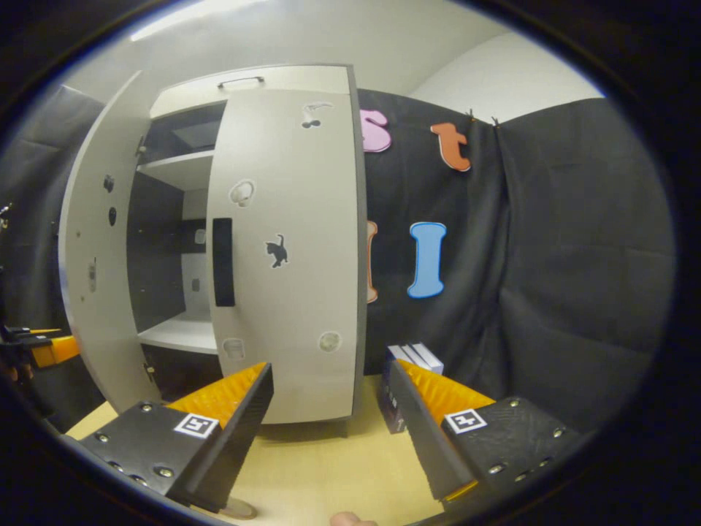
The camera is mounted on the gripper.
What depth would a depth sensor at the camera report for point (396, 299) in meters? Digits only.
0.821

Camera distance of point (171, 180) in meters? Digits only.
0.440

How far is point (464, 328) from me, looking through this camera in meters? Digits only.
0.858

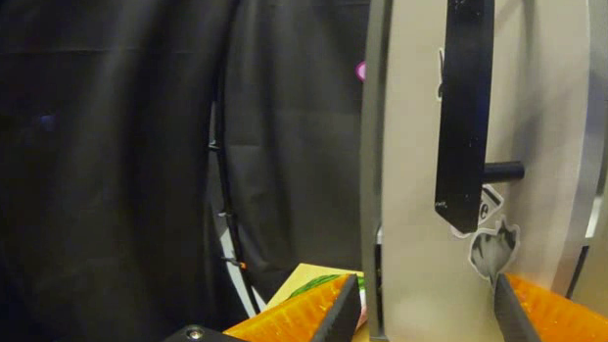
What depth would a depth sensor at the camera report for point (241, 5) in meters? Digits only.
0.639

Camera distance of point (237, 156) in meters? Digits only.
0.733

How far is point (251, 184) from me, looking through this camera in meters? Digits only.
0.760

